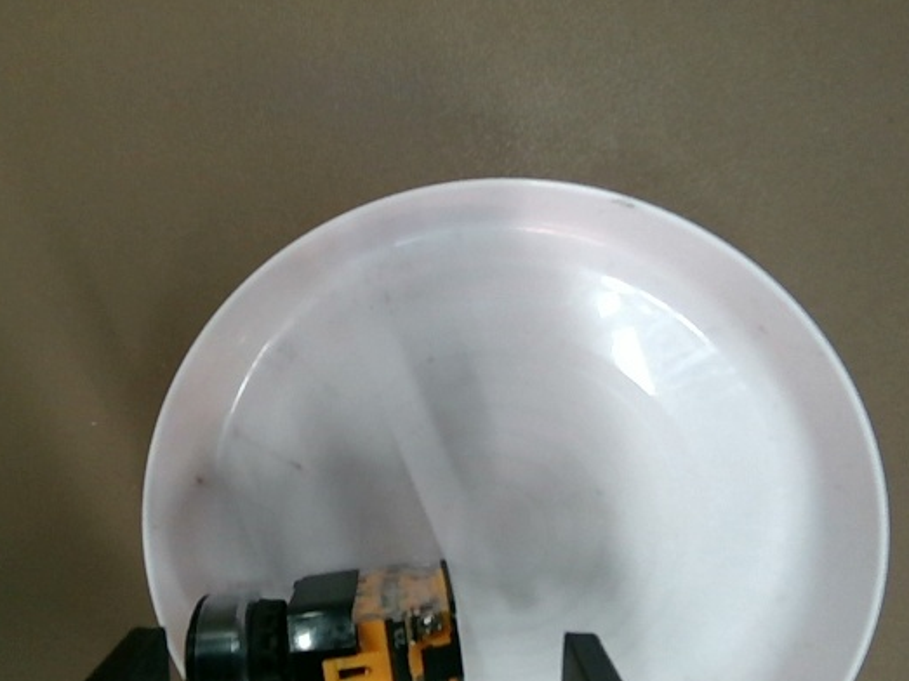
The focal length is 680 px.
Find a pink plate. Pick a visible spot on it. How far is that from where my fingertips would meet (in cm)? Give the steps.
Where the fingertips would meet: pixel (371, 648), depth ≈ 16.4 cm
Pink plate: pixel (638, 436), depth ≈ 17.6 cm
Ahead = object depth - fingertip depth = 17.6 - 16.4 = 1.2 cm
Right of the fingertips ≈ 6.9 cm
Down from the fingertips ≈ -5.1 cm
Straight-line distance = sqrt(ahead^2 + right^2 + down^2) = sqrt(1.2^2 + 6.9^2 + (-5.1)^2) = 8.7 cm
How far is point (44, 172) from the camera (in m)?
0.181
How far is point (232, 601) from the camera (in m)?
0.174
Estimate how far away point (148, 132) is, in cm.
17.6
